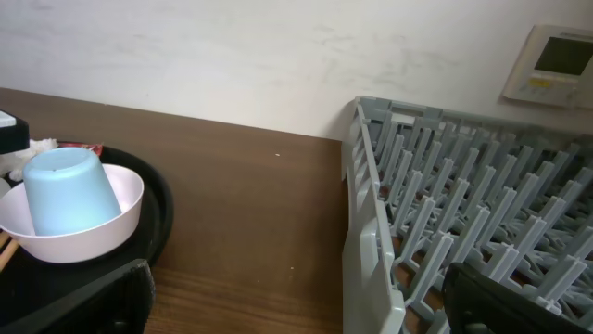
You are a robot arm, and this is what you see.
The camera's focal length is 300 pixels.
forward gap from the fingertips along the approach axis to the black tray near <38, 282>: 125 mm
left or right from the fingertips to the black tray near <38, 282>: left
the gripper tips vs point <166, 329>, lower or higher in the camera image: higher
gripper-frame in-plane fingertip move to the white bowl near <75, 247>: 199 mm to the left, 108 mm down
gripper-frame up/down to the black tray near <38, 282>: 133 mm down
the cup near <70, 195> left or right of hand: left
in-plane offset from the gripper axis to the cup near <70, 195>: 199 mm to the left, 62 mm down
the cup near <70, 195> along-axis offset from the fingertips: 156 mm
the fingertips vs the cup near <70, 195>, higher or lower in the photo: lower
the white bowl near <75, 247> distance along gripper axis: 142 mm
